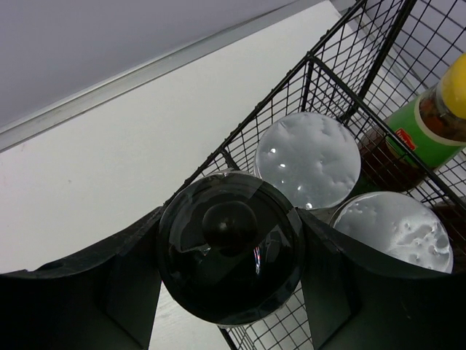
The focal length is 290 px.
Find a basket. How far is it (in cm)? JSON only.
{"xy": [379, 57], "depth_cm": 22.8}
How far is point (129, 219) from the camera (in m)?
0.355
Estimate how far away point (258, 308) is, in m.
0.107
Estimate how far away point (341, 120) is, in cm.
32.4
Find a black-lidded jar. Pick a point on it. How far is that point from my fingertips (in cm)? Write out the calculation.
Where the fingertips would meet: at (230, 214), depth ≈ 14.9 cm
Black-lidded jar: at (230, 240), depth ≈ 10.6 cm
Ahead = object depth - fingertip depth = 10.6 - 14.9 = -4.3 cm
Right of the fingertips ≈ 0.0 cm
Down from the fingertips ≈ 0.4 cm
Distance = sqrt(ahead^2 + right^2 + down^2) = sqrt((-4.3)^2 + 0.0^2 + 0.4^2) = 4.3 cm
